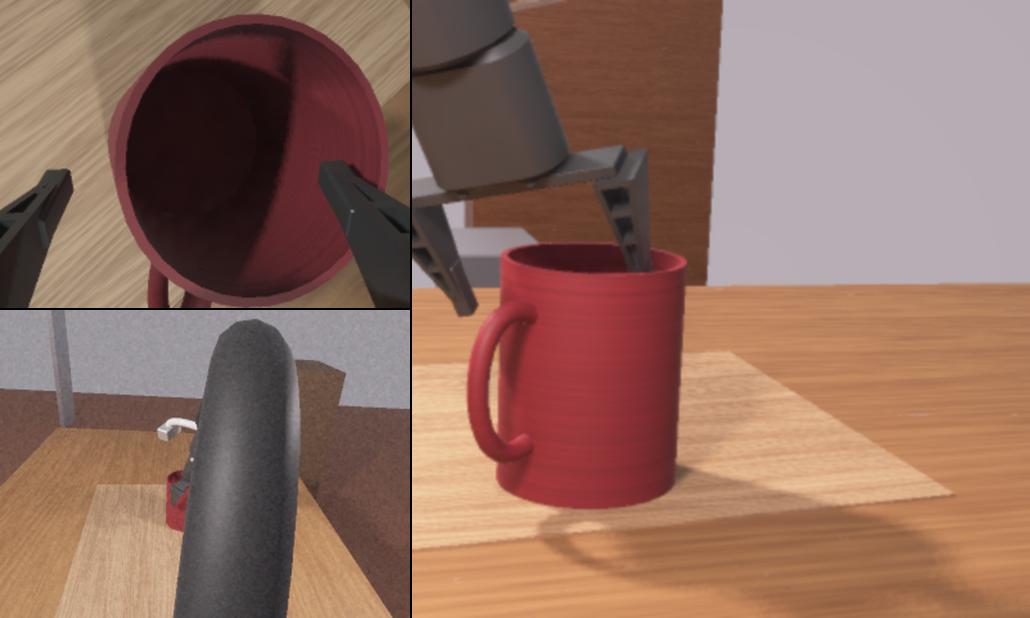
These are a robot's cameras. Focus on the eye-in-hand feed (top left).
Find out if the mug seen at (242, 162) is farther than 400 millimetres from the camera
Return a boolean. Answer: False
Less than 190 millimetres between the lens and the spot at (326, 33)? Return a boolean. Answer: False
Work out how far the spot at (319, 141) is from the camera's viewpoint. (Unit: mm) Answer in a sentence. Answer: From where the picture was taken, the spot at (319, 141) is about 169 millimetres away.
